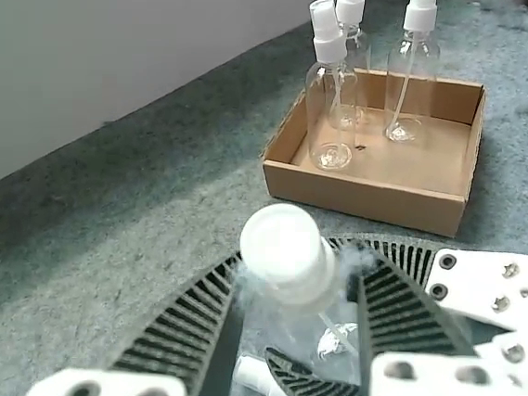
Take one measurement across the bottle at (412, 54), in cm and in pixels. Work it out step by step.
Real span ≈ 3.9 cm
Endpoints: (390, 53), (438, 57)
Span in pixels = √((438 - 390)² + (57 - 53)²) = 48 px
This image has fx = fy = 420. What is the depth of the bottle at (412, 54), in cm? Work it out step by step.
Distance = focal length · real span / span in pixels = 420 · 3.9 / 48 = 34.1 cm
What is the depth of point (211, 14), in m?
0.488
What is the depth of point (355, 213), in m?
0.334
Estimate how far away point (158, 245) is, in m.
0.339
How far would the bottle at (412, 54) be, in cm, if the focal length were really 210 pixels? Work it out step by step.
Distance = focal length · real span / span in pixels = 210 · 3.9 / 48 = 17.1 cm
